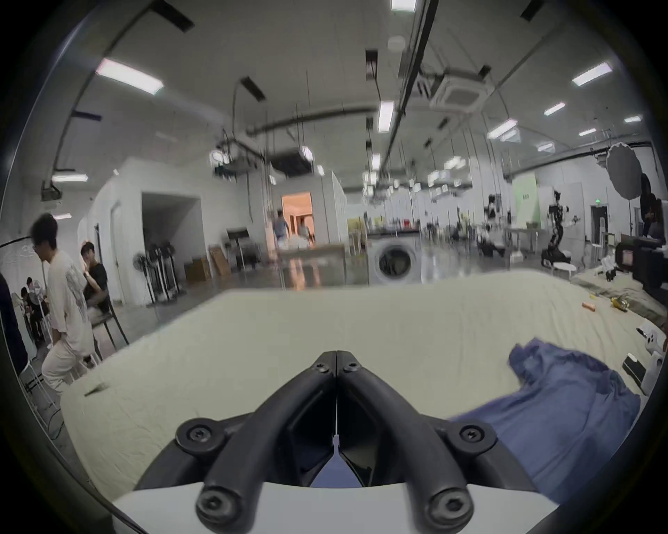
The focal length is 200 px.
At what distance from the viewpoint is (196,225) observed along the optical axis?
4.46 meters

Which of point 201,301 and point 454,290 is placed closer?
point 454,290

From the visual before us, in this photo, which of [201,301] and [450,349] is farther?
[201,301]

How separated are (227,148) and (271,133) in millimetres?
1928

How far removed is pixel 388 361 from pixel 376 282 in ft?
5.57

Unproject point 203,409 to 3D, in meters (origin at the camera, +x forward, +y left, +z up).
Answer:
(0.261, 0.256, -0.277)

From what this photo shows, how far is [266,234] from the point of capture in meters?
6.32

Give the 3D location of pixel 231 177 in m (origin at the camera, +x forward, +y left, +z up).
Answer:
(5.754, 3.538, 3.110)

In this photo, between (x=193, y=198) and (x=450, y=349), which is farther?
(x=193, y=198)

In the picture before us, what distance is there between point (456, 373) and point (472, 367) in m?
0.04

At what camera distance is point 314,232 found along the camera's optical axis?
271.33 inches

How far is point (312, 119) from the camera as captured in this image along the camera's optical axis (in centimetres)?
374.4

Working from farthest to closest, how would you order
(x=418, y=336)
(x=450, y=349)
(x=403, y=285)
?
(x=403, y=285), (x=418, y=336), (x=450, y=349)

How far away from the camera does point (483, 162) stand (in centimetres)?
491.1

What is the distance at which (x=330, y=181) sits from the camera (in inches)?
254.66

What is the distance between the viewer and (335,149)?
7331mm

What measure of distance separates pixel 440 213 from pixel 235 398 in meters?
8.21

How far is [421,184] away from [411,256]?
6702 mm

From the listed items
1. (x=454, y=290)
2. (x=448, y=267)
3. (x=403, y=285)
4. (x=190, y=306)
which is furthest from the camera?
(x=448, y=267)

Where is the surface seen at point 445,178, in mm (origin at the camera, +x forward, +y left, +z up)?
(6647, -4510, 3612)

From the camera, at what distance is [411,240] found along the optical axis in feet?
6.32

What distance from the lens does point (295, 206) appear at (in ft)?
22.46

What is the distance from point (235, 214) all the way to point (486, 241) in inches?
287.20
